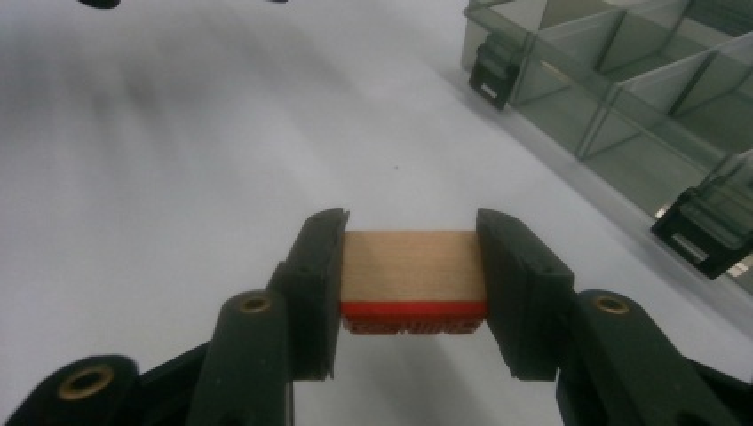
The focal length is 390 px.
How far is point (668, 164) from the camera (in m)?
0.14
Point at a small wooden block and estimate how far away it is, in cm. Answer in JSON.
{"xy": [414, 291], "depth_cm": 8.7}
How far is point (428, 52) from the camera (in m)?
0.25
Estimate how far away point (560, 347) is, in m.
0.07
